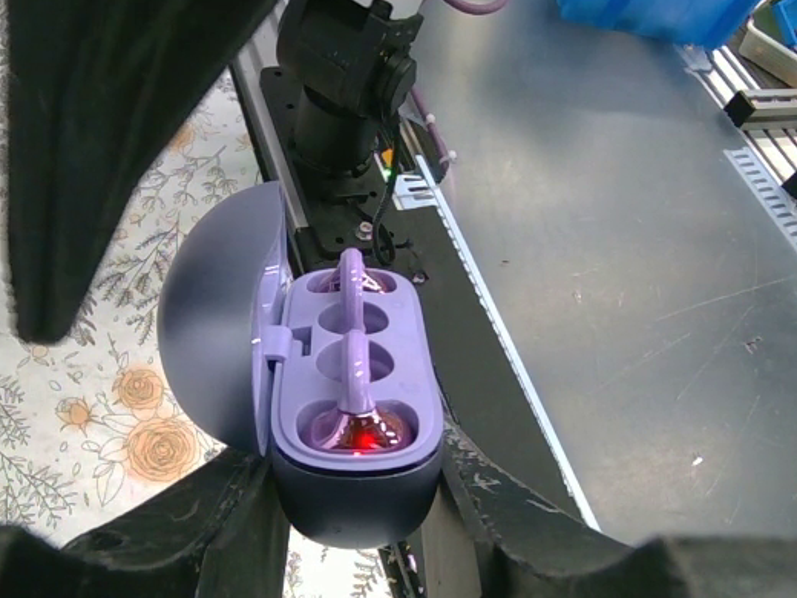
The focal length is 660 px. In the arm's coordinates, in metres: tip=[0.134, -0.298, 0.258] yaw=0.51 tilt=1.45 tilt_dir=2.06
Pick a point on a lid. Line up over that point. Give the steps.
Lid: pixel (229, 275)
Spot straight below the gripper: (355, 422)
Gap right in the image ≈ -0.029 m
Gap up in the image ≈ 0.001 m
Image right, in the arm's axes = (cos(yaw), sin(yaw)) = (cos(0.51), sin(0.51)) = (0.873, 0.488)
Image up, in the arm's axes = (-sin(yaw), cos(yaw)) = (-0.488, 0.873)
Move = gap right × image right + gap up × image up = -0.029 × (0.873, 0.488) + 0.001 × (-0.488, 0.873) = (-0.026, -0.013) m
Target = tip + move = (0.134, -0.298) + (-0.026, -0.013) = (0.108, -0.311) m
Distance to move = √((-0.026)² + (-0.013)²) = 0.029 m
Lined up already (within 0.02 m)? 0.029 ≥ 0.02, so no
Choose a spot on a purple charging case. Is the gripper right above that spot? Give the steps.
Purple charging case: pixel (255, 324)
Spot straight below the gripper: (355, 422)
Gap right in the image ≈ -0.024 m
Gap up in the image ≈ -0.008 m (measured parallel to the ground, though from here the point appears above the landing spot)
Image right, in the arm's axes = (cos(yaw), sin(yaw)) = (cos(0.51), sin(0.51)) = (0.873, 0.488)
Image up, in the arm's axes = (-sin(yaw), cos(yaw)) = (-0.488, 0.873)
Move = gap right × image right + gap up × image up = -0.024 × (0.873, 0.488) + (-0.008) × (-0.488, 0.873) = (-0.017, -0.019) m
Target = tip + move = (0.134, -0.298) + (-0.017, -0.019) = (0.117, -0.317) m
Distance to move = √((-0.017)² + (-0.019)²) = 0.025 m
Lined up (within 0.02 m)? 0.025 ≥ 0.02, so no
